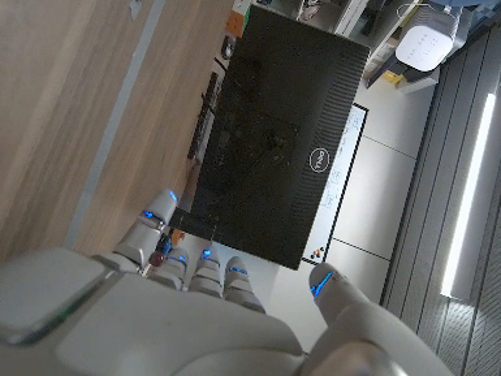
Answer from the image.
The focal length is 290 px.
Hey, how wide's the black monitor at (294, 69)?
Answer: about 0.344 meters
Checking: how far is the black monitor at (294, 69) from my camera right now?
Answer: about 0.778 meters
